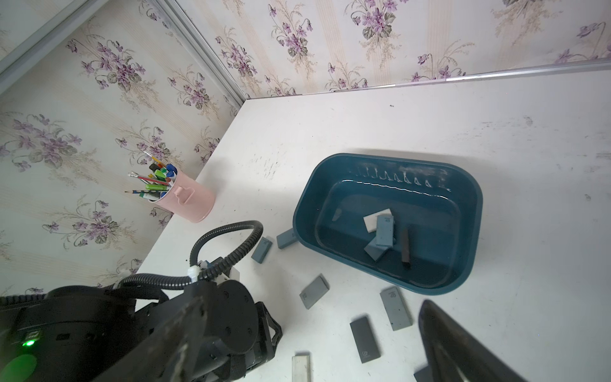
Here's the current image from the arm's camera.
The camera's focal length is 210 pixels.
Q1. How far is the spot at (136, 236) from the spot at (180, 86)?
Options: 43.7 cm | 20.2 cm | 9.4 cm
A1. 43.7 cm

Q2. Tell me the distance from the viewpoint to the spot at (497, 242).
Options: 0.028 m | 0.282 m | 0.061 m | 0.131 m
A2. 0.282 m

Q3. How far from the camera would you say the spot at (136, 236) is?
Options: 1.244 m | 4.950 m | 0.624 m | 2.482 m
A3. 0.624 m

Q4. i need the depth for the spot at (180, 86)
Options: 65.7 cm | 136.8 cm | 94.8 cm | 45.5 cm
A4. 65.7 cm

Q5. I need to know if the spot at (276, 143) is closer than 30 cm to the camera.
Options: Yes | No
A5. No

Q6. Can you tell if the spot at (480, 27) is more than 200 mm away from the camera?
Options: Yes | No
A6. Yes

